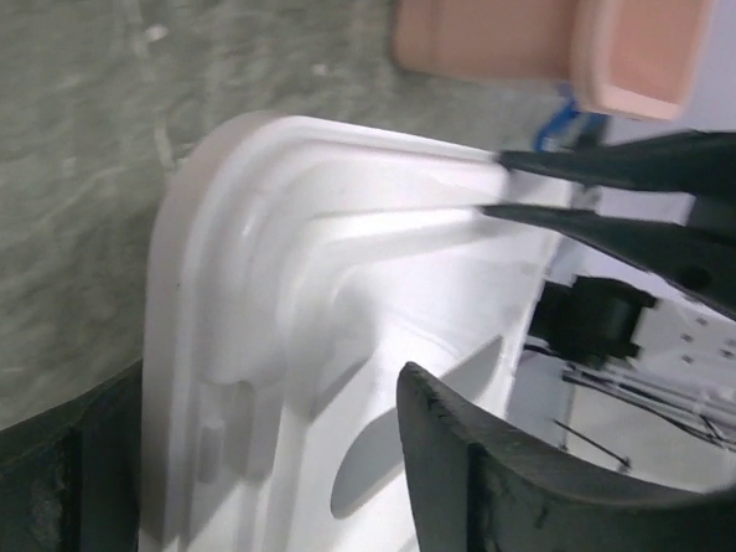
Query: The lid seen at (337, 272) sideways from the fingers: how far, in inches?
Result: right 0.6
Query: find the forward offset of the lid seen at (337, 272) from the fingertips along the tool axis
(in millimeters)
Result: 11
